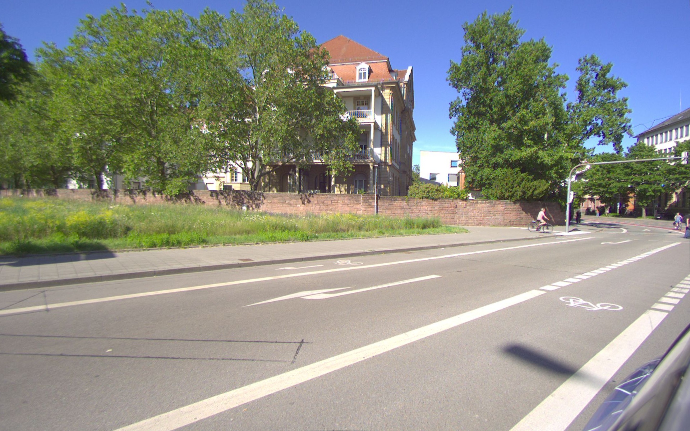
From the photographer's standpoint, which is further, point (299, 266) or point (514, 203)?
point (514, 203)

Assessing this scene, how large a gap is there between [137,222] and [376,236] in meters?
9.72

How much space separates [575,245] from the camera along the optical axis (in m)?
16.1

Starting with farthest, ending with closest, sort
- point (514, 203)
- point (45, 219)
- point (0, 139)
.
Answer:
point (0, 139) → point (514, 203) → point (45, 219)

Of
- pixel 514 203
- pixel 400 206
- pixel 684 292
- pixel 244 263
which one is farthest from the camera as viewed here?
pixel 514 203

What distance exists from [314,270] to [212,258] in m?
2.91

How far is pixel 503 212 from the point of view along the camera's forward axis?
1248 inches

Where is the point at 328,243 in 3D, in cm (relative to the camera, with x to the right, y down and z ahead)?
(-45, 118, 1368)

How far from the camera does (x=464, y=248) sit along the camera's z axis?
573 inches

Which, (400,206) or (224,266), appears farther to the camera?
(400,206)

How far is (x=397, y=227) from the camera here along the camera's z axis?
20201mm

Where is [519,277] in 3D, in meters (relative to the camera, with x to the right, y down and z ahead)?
(4.13, 1.47, 8.24)

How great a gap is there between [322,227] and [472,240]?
7.08 meters

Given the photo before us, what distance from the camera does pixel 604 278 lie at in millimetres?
8264

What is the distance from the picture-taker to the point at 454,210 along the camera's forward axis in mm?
30369

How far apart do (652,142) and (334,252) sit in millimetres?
92093

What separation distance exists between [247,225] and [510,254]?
33.3ft

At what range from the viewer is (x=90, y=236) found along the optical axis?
11046mm

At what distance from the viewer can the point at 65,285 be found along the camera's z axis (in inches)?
266

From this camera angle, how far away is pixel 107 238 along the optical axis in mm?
11150

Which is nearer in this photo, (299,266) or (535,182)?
(299,266)

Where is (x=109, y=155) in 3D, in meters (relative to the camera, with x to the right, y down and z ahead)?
(-27.64, -6.41, 42.61)

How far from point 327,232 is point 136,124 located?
27.1 metres
